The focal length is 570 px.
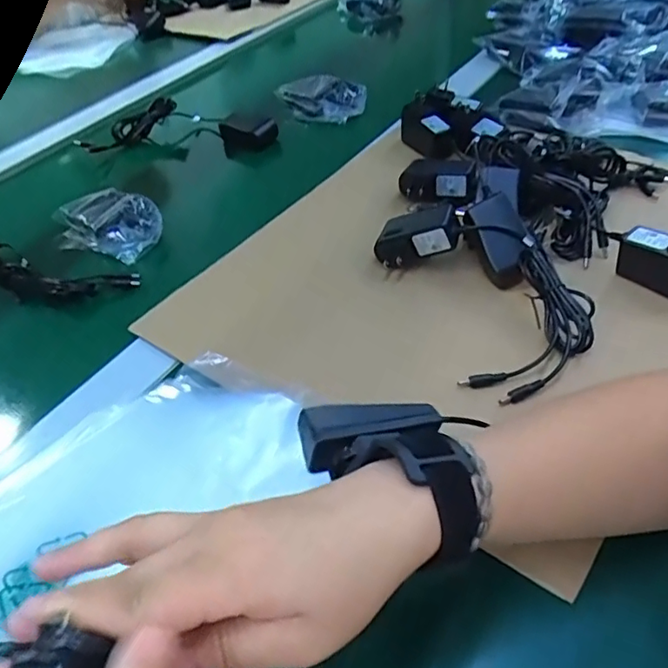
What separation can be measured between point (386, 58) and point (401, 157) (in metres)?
0.573

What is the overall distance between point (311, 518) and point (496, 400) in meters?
0.229

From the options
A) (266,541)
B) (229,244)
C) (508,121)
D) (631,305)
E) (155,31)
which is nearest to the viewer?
(266,541)

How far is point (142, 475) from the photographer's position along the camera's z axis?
384 mm

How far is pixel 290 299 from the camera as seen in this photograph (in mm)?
509

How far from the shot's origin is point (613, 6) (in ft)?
2.705

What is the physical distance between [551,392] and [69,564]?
1.046ft

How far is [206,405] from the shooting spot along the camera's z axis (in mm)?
420

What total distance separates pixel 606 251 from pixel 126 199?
0.475 meters

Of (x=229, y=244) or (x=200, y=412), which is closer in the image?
(x=200, y=412)

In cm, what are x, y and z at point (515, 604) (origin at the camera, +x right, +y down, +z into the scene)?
(9.9, 14.7, 31.1)

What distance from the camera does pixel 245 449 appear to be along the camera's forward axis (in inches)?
15.50

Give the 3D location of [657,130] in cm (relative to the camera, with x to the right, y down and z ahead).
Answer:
(37.0, -23.2, 64.9)

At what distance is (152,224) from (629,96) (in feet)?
1.916

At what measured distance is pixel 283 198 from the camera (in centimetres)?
89.1

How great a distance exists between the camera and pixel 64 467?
38.9 centimetres

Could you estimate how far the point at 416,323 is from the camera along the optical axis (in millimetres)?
493

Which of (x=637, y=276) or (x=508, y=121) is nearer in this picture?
(x=637, y=276)

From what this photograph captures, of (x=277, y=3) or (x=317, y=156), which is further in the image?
(x=277, y=3)

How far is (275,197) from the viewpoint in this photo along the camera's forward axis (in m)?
0.895

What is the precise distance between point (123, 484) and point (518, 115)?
59.6 cm

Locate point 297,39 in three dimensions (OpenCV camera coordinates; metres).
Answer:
(-0.084, -0.666, 1.285)

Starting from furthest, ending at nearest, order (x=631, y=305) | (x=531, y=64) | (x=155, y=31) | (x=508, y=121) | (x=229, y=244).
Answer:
(x=155, y=31)
(x=229, y=244)
(x=531, y=64)
(x=508, y=121)
(x=631, y=305)
